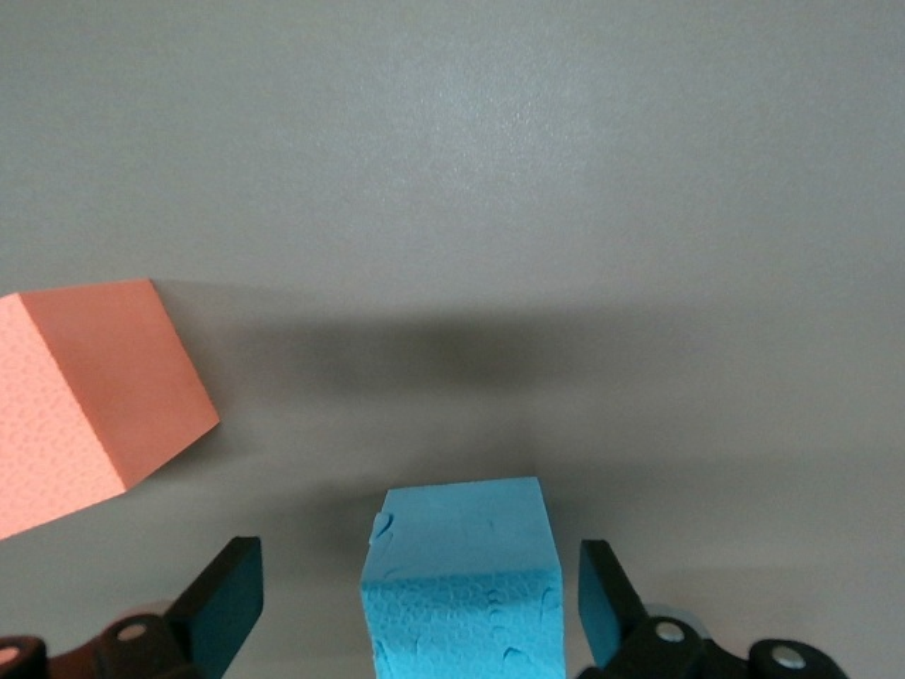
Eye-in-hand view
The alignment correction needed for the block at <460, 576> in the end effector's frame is one centimetre right and zero centimetres down.
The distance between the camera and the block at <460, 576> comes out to fifteen centimetres.
